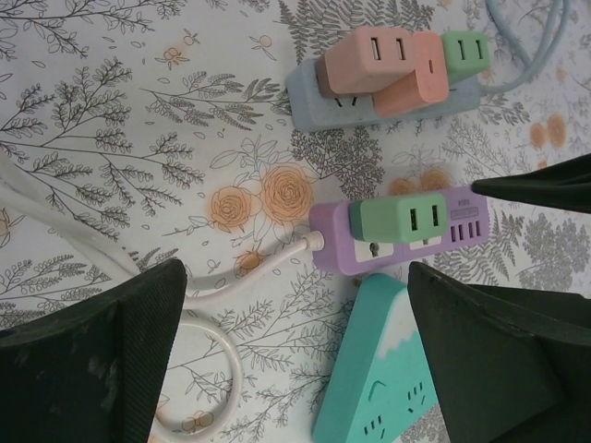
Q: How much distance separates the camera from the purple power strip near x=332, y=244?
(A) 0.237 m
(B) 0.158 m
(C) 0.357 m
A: (A)
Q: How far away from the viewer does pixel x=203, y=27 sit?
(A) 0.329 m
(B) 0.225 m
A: (B)
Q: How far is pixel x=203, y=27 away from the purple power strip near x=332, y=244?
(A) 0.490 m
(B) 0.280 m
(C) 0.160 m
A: (C)
